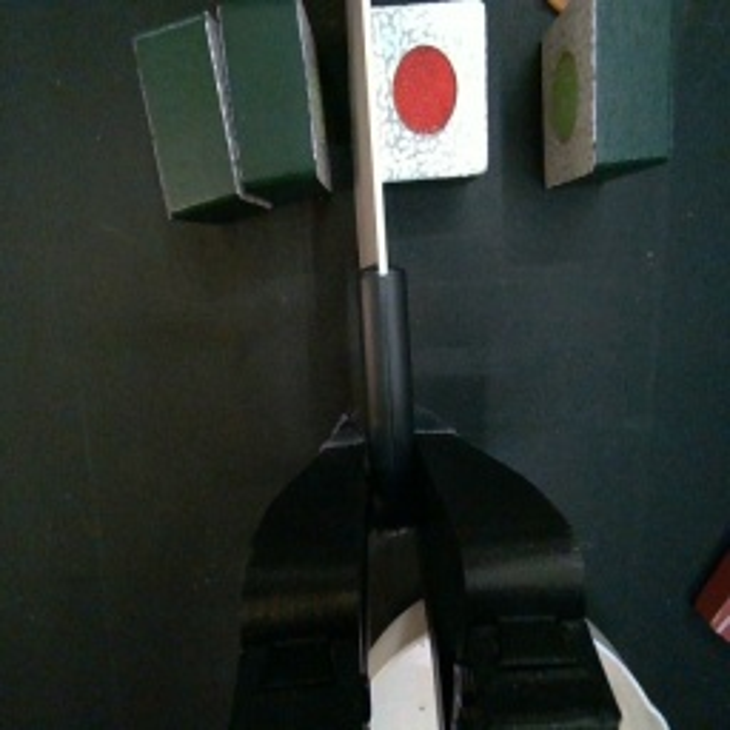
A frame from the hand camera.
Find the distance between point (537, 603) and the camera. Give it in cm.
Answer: The depth is 7.2 cm.
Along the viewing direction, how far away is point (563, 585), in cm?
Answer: Maybe 7.2 cm.
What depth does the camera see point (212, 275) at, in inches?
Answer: About 5.7 in from the camera.
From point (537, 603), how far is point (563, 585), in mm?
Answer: That's roughly 5 mm.
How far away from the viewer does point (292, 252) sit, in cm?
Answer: Close to 14.2 cm.
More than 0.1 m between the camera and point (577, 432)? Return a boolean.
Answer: True
